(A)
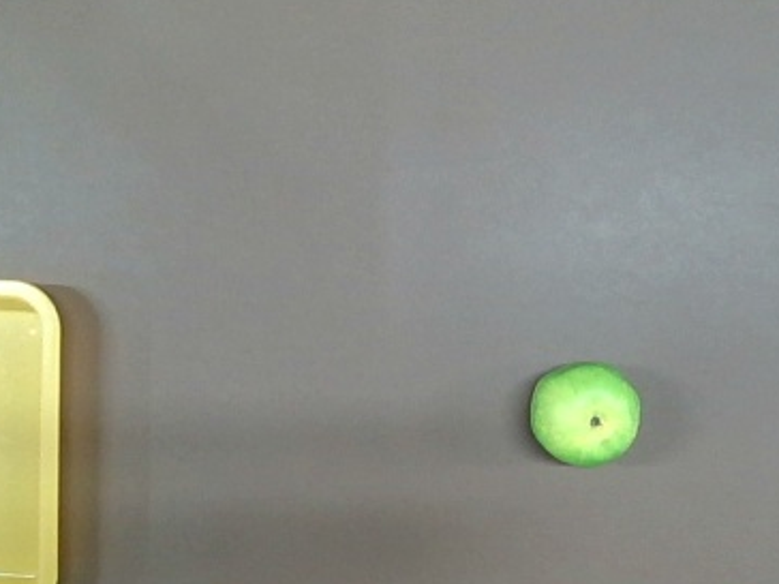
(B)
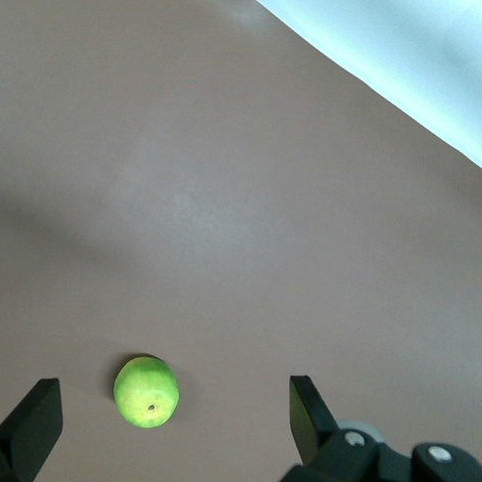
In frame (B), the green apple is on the left.
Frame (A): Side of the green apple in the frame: right.
